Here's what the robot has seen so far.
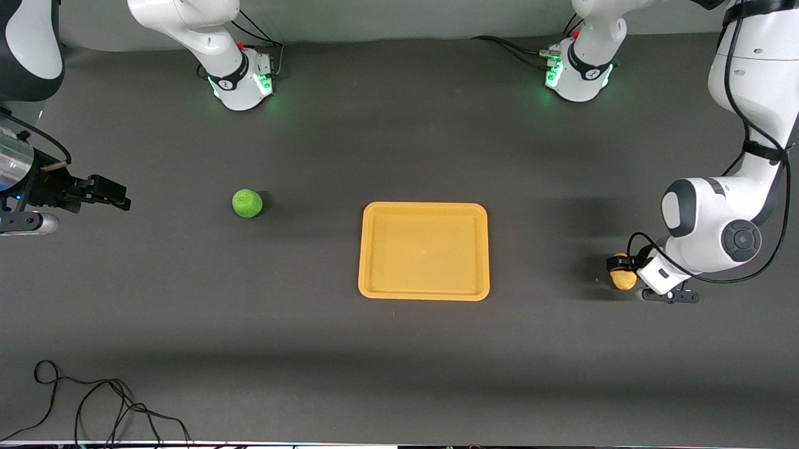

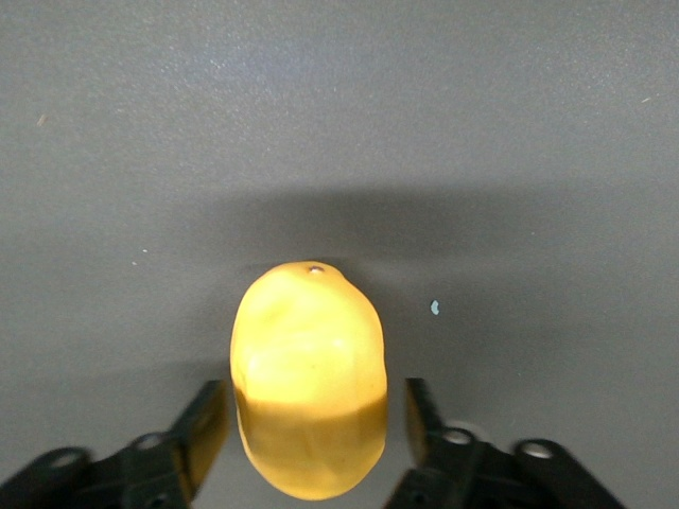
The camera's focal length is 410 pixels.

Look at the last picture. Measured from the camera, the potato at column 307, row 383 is 12.5 cm away.
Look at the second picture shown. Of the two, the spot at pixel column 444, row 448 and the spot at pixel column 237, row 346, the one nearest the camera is the spot at pixel column 444, row 448.
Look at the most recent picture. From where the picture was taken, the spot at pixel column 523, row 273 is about 18.0 cm away.
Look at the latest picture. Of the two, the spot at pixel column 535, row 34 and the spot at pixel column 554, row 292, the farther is the spot at pixel column 554, row 292.
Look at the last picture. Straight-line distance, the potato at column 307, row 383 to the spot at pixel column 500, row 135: 12.2 cm.
